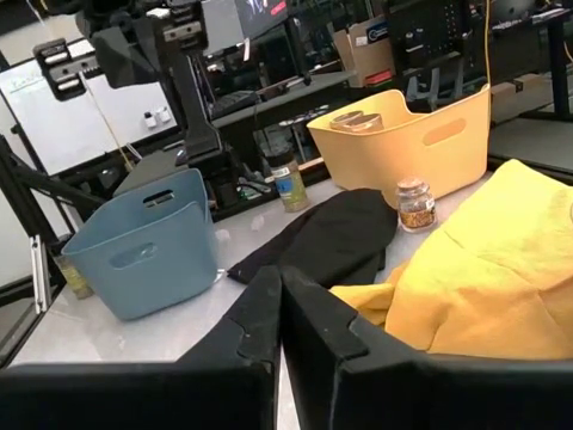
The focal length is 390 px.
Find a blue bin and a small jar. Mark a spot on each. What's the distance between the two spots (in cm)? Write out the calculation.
Blue bin: pixel (139, 250), depth ≈ 46.5 cm
Small jar: pixel (414, 197), depth ≈ 44.9 cm
Offset across the image ≈ 33.1 cm
Depth offset = 46.5 − 44.9 = 1.6 cm
Straight-line distance = √(offset across the image² + depth offset²) = √(33.1² + 1.6²) = 33.1 cm
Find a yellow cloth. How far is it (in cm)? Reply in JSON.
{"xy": [490, 296], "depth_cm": 26.4}
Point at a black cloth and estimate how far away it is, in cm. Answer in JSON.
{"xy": [332, 243], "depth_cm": 43.7}
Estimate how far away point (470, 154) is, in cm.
51.1
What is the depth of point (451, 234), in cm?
34.9
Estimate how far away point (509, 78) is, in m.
3.416
